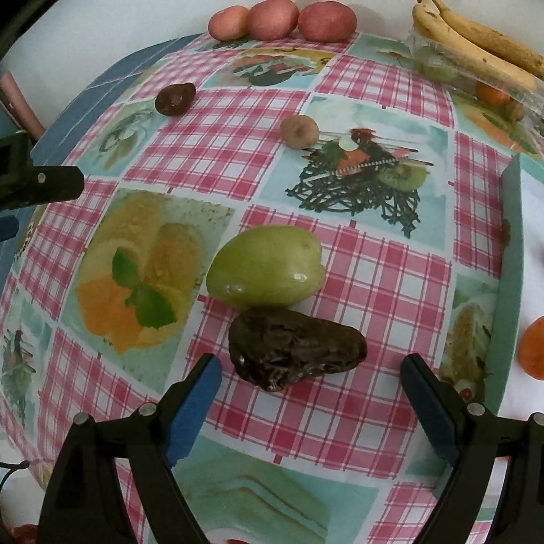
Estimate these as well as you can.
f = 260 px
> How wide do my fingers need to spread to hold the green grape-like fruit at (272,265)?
approximately 0.033 metres
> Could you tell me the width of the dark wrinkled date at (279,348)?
approximately 0.026 metres
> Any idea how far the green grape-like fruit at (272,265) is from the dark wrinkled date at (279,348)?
approximately 0.031 metres
